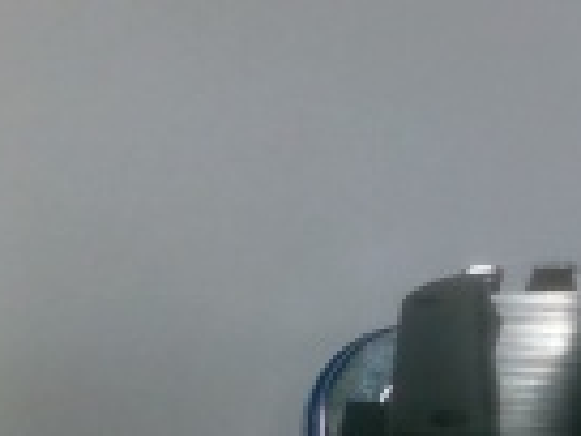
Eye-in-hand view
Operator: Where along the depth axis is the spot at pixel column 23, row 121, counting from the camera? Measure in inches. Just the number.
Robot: 7.1
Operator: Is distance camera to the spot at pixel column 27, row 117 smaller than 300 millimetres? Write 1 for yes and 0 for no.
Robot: 1
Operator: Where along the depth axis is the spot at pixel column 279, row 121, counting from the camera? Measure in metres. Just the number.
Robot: 0.174
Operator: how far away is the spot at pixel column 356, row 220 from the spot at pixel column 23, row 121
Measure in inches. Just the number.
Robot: 2.5
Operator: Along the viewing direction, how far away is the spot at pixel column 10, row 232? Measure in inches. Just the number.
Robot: 6.6
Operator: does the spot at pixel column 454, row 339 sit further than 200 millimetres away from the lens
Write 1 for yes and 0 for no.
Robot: 0
